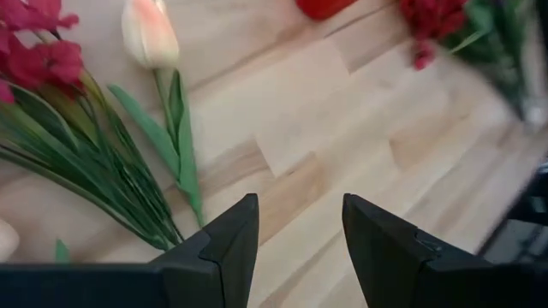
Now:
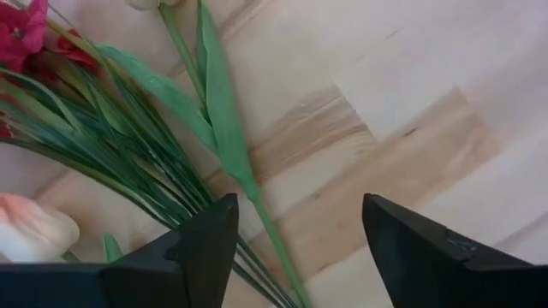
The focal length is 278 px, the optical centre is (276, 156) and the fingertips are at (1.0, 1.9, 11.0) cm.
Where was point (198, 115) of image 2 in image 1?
[170, 146]
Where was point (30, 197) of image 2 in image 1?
out of view
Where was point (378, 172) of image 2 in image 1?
[273, 195]
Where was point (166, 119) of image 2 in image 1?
[138, 146]
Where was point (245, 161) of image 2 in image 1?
[195, 182]
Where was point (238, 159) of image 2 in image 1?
[191, 180]
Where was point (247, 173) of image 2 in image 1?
[195, 190]
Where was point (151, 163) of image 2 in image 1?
[123, 178]
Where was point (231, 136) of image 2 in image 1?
[189, 164]
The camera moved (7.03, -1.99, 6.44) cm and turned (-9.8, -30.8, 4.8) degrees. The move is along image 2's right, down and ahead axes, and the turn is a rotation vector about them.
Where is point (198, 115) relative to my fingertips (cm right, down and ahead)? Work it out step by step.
Match in image 1: (170, 146)
Lens distortion: small
With the camera's turn undone = (170, 146) rotated by (9.8, 30.8, -4.8) degrees = (322, 101)
Parallax in x = 322 - 198 = 124 px
Pixels from centre = 322 - 276 = 46 px
Depth = (focal length * move right - pixels from centre * move ahead) / parallax = (278 * 7.03 - 46 * 6.44) / 124 = (1954.34 - 296.24) / 124 = 1658.1 / 124 = 13.4 cm
Right of the camera = (x - centre x) * depth / focal length = (198 - 276) * 13.4 / 278 = -3.8 cm
Down from the camera = (y - centre y) * depth / focal length = (115 - 156) * 13.4 / 278 = -2.0 cm
From the fingertips = (right, down, depth) - fingertips = (-3.8, -2.0, 13.4) - (1.0, 1.9, 11.0) = (-4.8, -3.9, 2.4) cm
Between the fingers? no
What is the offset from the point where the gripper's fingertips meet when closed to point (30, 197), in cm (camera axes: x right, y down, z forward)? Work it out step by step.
Match in image 1: out of view, so can't triangulate
Depth by eye: about 16.2 cm
Right of the camera: about -14.5 cm
Down from the camera: about 2.4 cm
From the fingertips = (right, down, depth) - fingertips = (-14.5, 2.4, 16.2) - (1.0, 1.9, 11.0) = (-15.5, 0.5, 5.2) cm
Between the fingers? no
